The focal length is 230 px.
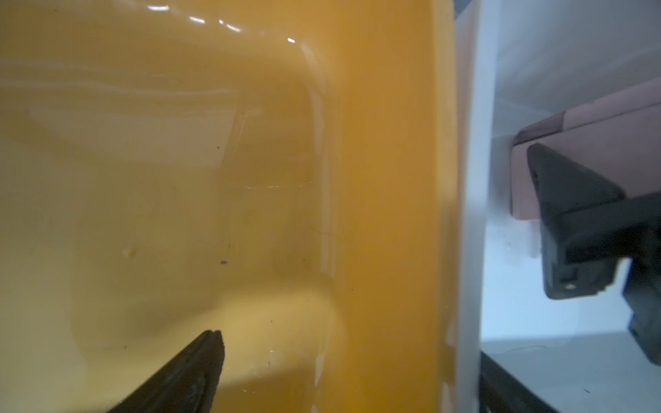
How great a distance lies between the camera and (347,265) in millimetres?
119

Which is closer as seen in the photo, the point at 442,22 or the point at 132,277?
the point at 442,22

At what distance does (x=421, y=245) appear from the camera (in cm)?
7.2

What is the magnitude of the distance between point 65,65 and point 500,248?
0.253 metres

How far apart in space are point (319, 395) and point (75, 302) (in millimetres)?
119

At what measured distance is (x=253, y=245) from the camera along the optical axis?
0.383ft

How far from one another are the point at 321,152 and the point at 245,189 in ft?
0.143

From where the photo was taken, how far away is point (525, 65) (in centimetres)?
14.2

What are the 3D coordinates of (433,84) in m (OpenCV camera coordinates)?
(0.031, -0.035, 0.069)

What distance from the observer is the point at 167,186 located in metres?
0.107

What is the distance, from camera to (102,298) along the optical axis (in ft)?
0.327

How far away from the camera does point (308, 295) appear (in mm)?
123

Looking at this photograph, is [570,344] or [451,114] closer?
[451,114]

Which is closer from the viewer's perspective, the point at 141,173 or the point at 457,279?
the point at 457,279

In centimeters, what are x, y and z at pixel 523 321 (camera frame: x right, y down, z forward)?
(14.2, 7.7, 16.6)

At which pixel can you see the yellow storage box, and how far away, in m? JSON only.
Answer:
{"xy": [179, 179], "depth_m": 0.108}

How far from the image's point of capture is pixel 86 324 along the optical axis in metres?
0.098

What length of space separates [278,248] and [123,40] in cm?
11.1
